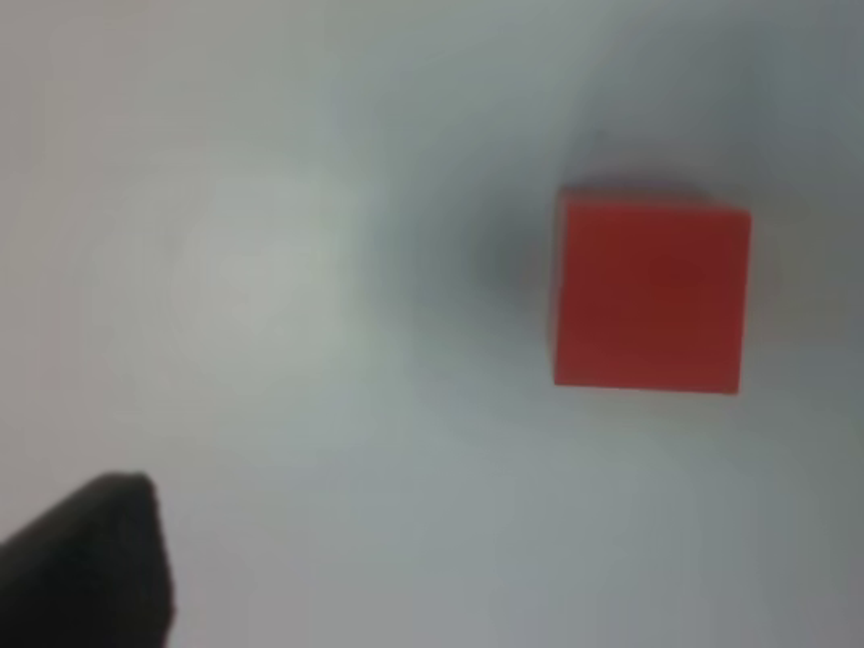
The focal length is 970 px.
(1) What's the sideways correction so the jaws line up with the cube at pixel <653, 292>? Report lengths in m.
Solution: 0.025 m right
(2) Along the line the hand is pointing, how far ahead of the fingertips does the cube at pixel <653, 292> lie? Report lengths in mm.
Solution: 84 mm
